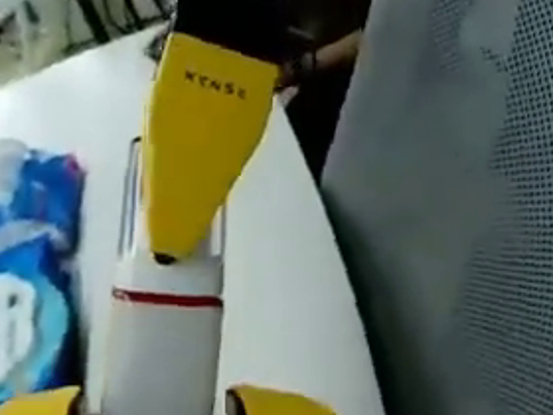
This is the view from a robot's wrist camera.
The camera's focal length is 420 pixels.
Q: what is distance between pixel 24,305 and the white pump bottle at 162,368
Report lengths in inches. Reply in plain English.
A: The distance of pixel 24,305 from the white pump bottle at 162,368 is about 10.9 in.
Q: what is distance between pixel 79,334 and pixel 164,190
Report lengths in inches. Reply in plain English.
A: The distance of pixel 79,334 from pixel 164,190 is about 11.4 in.
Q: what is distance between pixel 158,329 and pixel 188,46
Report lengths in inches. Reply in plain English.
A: The distance of pixel 158,329 from pixel 188,46 is about 2.6 in.
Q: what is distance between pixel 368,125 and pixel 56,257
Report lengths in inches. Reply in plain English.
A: The distance of pixel 368,125 from pixel 56,257 is about 11.8 in.
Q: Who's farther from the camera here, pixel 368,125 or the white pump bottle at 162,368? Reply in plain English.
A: Of the pair pixel 368,125 and the white pump bottle at 162,368, the one farther out is pixel 368,125.
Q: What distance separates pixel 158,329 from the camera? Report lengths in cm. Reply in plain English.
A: Along the camera's viewing axis, pixel 158,329 is 9.4 cm out.
